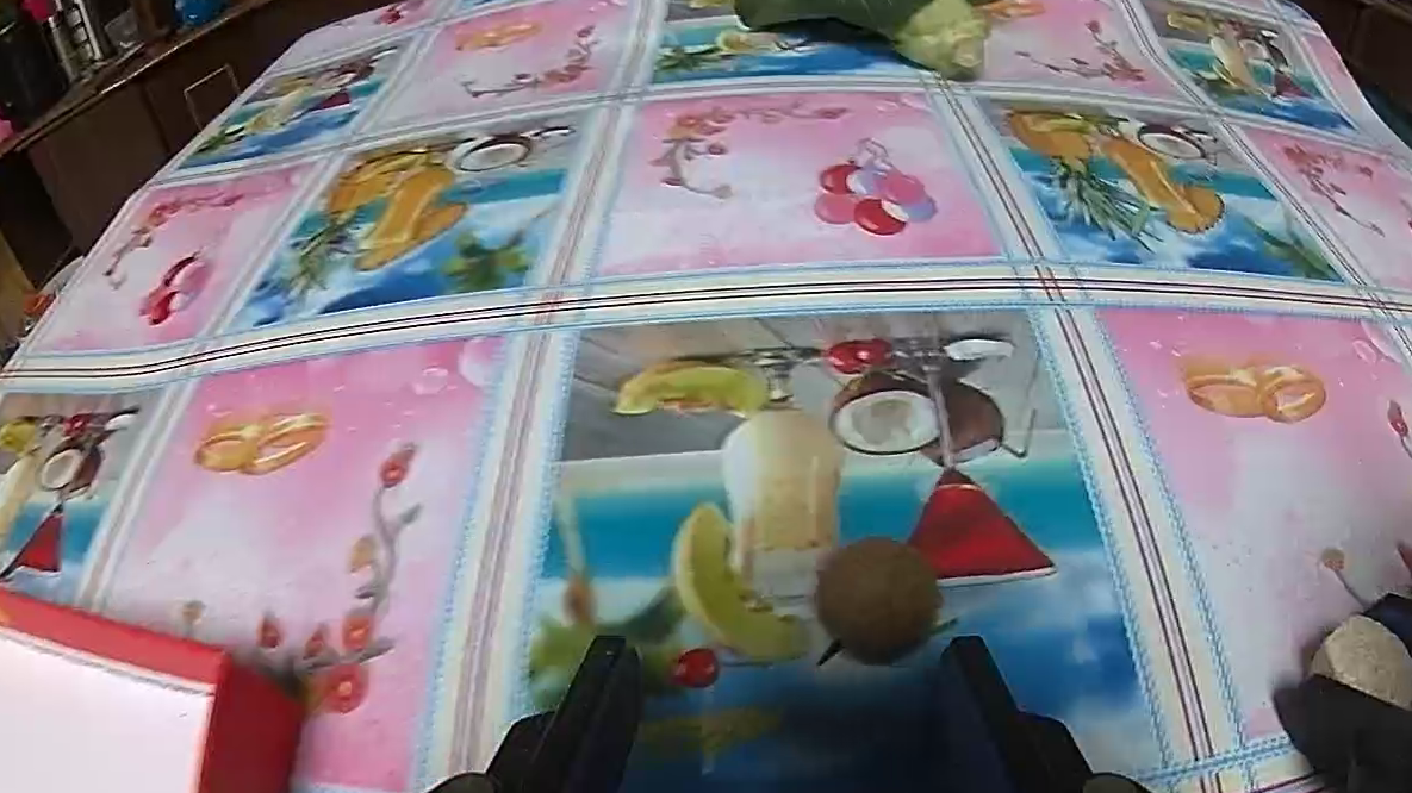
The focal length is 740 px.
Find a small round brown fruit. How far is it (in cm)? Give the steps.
Location: (878, 600)
Endpoints: (819, 621), (936, 577)
Size in pixels = sqrt((936 - 819)^2 + (621 - 577)^2) = 125 px
Physical size ≈ 2.6 cm
Distance = focal length * physical size / size in pixels = 740 * 2.6 / 125 = 15.4 cm
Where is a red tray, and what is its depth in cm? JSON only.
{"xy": [256, 717], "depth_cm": 10.9}
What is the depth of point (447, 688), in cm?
13.3
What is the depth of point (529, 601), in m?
0.15
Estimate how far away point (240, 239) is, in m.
0.24
